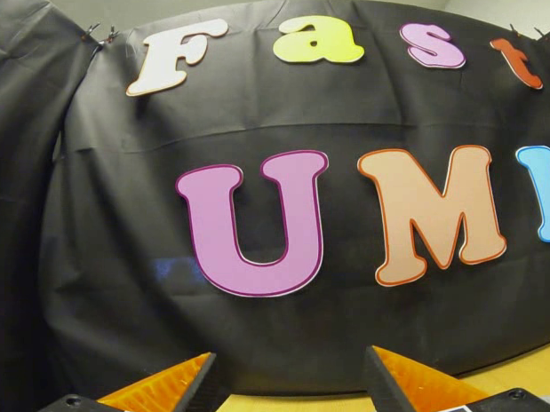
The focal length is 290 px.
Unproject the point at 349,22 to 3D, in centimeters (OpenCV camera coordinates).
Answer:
(21.1, -62.9, 66.3)

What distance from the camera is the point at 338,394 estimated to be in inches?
20.35

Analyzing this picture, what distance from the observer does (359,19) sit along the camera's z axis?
0.67m

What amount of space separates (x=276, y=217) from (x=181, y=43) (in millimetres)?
682

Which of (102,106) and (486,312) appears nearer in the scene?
(486,312)

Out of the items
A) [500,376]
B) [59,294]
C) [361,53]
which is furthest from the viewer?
[361,53]

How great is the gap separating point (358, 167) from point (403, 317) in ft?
1.22

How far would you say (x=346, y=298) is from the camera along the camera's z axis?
0.53m

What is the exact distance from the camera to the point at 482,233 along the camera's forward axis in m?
0.49

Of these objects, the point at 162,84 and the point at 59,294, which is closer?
the point at 59,294

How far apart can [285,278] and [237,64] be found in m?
0.61

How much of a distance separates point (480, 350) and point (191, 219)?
2.403 feet

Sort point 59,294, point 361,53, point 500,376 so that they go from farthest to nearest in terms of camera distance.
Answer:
point 361,53 > point 59,294 > point 500,376

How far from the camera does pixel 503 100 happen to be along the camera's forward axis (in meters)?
0.55

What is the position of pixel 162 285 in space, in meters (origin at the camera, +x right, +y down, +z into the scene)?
(-0.251, 0.194, 0.569)

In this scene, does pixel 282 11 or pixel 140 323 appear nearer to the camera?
pixel 140 323

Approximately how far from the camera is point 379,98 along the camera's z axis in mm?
599

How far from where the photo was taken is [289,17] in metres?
0.69

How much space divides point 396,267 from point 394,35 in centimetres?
73.4

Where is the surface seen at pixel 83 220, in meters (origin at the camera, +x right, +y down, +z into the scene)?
(-0.469, 0.030, 0.581)

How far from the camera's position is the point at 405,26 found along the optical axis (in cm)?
64.6

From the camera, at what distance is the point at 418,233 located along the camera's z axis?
523mm

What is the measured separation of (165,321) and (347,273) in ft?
1.38
